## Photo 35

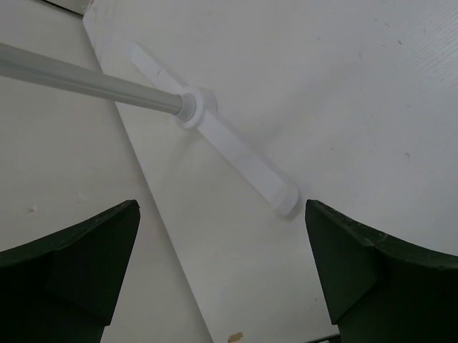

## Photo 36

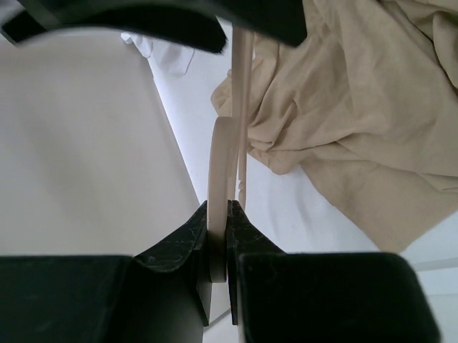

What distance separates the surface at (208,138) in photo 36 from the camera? about 57.9 centimetres
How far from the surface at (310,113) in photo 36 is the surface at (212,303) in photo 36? about 56.8 centimetres
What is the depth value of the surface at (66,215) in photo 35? about 35.5 centimetres
